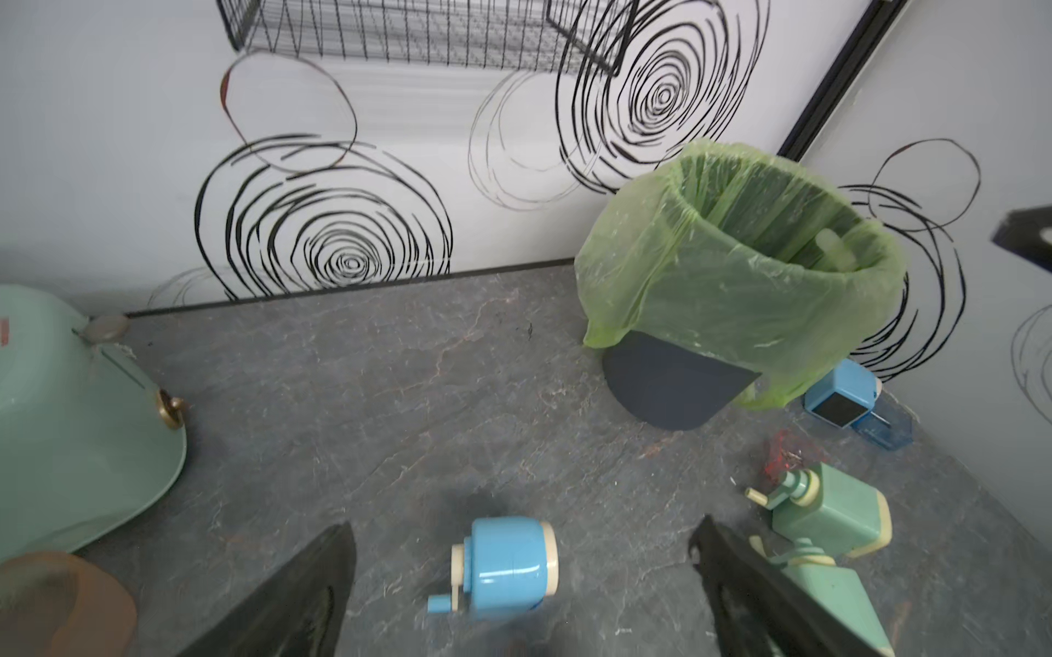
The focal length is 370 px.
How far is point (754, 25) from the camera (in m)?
0.498
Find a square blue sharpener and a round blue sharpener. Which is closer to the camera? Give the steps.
Square blue sharpener: pixel (839, 397), depth ≈ 47.0 cm
Round blue sharpener: pixel (503, 562), depth ≈ 26.9 cm
Comparison: 26.9 < 47.0
Closer to the camera: round blue sharpener
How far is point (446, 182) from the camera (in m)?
0.508
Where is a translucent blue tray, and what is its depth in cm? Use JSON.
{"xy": [885, 427], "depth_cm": 48.0}
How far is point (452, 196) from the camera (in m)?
0.525
